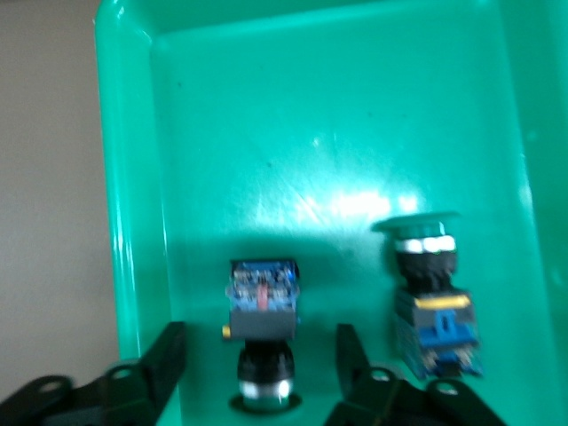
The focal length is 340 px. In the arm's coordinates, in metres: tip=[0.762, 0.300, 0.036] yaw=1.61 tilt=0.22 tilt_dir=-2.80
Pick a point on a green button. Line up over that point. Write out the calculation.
Green button: at (263, 324)
Where the gripper would land: (265, 335)
Offset right in the picture ≈ -0.001 m
Offset up in the picture ≈ 0.006 m
Picture right, in the arm's axes = (cos(yaw), sin(yaw)) = (cos(1.61), sin(1.61)) = (-0.039, 0.999)
Picture up, in the arm's axes = (-sin(yaw), cos(yaw)) = (-0.999, -0.039)
Move = offset right * picture right + offset up * picture up = -0.001 * (-0.039, 0.999) + 0.006 * (-0.999, -0.039) = (-0.006, -0.001) m
New position = tip + move = (0.762, 0.300) + (-0.006, -0.001) = (0.756, 0.299) m
Length of the move = sqrt((-0.006)^2 + (-0.001)^2) = 0.006 m
Already lined up (within 0.02 m)? 0.006 < 0.02, so yes
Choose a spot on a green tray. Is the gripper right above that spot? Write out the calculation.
Green tray: at (336, 107)
Where the gripper would land: (265, 335)
Offset right in the picture ≈ 0.041 m
Offset up in the picture ≈ 0.126 m
Picture right, in the arm's axes = (cos(yaw), sin(yaw)) = (cos(1.61), sin(1.61)) = (-0.039, 0.999)
Picture up, in the arm's axes = (-sin(yaw), cos(yaw)) = (-0.999, -0.039)
Move = offset right * picture right + offset up * picture up = 0.041 * (-0.039, 0.999) + 0.126 * (-0.999, -0.039) = (-0.127, 0.036) m
New position = tip + move = (0.762, 0.300) + (-0.127, 0.036) = (0.635, 0.336) m
Length of the move = sqrt((-0.127)^2 + 0.036^2) = 0.132 m
Lined up (within 0.02 m)? 0.132 >= 0.02, so no
